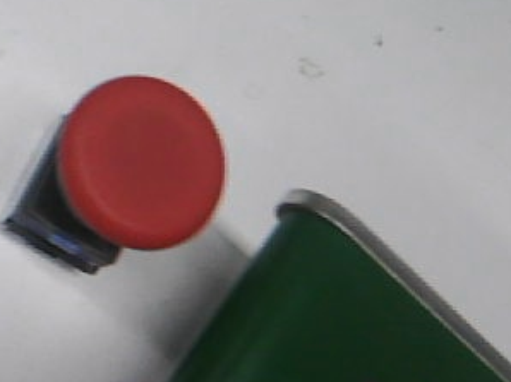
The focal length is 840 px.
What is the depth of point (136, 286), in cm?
25.7
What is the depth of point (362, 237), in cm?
20.2
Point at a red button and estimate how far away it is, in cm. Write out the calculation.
Pixel: (139, 151)
Opposite edges: (141, 76), (141, 247)
Apparent span = 247 - 76 = 171 px
Actual span ≈ 3.8 cm
Distance = focal length · actual span / apparent span = 840 · 3.8 / 171 = 18.7 cm
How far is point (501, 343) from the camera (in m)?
0.301
